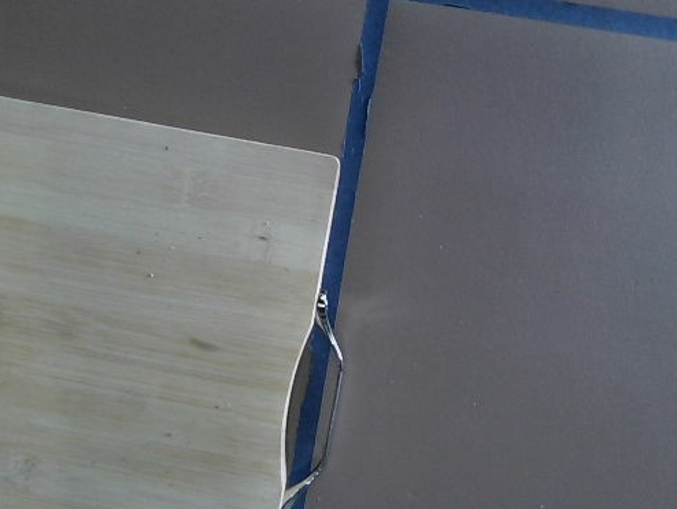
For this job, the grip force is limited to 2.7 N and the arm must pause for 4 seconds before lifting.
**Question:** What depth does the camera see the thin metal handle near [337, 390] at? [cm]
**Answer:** 31.7 centimeters

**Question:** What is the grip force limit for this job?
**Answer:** 2.7 N

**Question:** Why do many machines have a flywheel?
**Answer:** A flywheel stores rotational energy and helps keep the machine's speed steady.

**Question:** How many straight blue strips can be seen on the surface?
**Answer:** There are two blue strips.

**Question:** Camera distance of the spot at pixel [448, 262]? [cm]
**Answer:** 31.3 centimeters

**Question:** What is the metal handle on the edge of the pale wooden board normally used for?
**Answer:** It is used to grip and lift or carry the board.

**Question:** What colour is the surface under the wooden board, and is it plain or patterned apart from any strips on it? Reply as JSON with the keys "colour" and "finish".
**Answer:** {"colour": "grey", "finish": "plain"}

